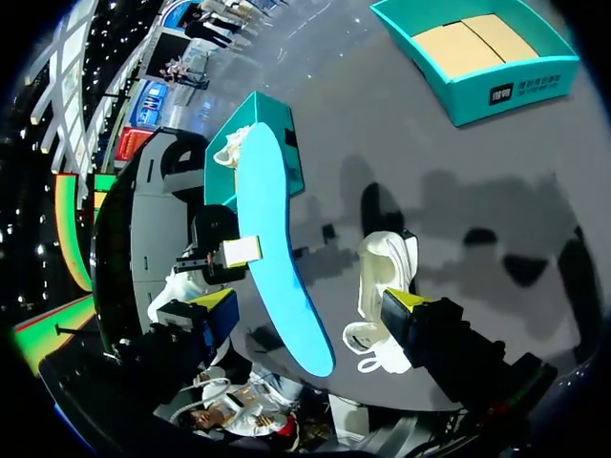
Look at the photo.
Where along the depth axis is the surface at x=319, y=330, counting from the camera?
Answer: About 139 mm from the camera.
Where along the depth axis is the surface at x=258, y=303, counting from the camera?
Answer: About 666 mm from the camera.
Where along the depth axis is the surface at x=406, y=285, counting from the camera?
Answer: About 280 mm from the camera.
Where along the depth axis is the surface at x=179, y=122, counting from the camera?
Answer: About 4303 mm from the camera.
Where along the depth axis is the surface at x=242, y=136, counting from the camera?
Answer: About 579 mm from the camera.
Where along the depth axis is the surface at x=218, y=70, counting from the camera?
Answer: About 3554 mm from the camera.
